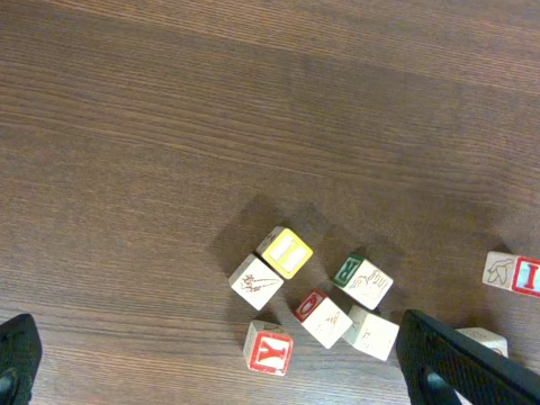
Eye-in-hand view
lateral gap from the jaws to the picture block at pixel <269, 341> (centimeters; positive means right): +3.7
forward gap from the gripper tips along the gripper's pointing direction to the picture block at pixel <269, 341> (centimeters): 13.7
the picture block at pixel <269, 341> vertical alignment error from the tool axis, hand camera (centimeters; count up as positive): -14.9
